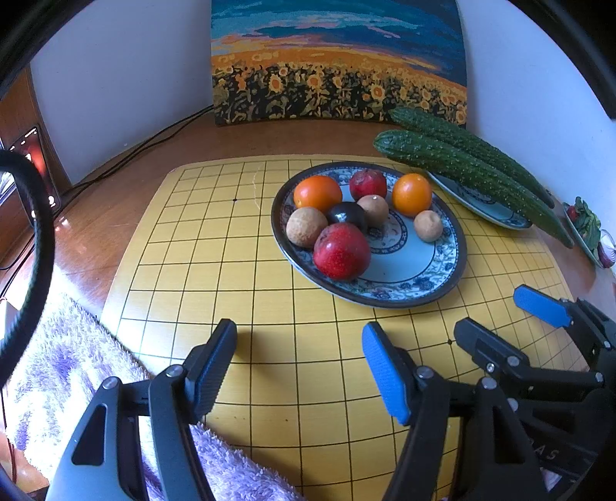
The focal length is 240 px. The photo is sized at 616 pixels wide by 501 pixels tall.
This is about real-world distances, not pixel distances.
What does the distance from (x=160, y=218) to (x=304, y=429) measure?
19.5 centimetres

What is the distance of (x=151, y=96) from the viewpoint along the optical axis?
281 mm

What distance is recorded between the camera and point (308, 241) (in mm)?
138

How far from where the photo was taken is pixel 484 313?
0.127m

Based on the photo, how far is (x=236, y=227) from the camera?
0.173 meters

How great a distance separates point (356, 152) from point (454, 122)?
0.293 metres

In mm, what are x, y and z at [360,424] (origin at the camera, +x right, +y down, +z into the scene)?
(30, 79, 94)

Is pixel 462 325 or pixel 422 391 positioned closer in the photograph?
pixel 422 391

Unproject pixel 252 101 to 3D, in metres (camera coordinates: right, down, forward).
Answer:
(-0.073, -0.257, 0.307)

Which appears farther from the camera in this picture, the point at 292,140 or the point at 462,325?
the point at 292,140

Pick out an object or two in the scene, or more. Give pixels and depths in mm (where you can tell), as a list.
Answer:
- sunflower painting [339, 69]: 285 mm
- dark plum [349, 216]: 138 mm
- purple towel [69, 385]
- blue-patterned plate [408, 270]: 145 mm

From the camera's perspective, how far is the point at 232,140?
0.283m

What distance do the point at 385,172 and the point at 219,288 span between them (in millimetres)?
176

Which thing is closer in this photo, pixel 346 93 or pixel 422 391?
pixel 422 391

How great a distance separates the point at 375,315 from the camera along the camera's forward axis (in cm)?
13.1

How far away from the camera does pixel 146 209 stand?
0.192 m

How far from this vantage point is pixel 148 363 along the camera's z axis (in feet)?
0.355

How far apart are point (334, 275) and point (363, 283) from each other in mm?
26
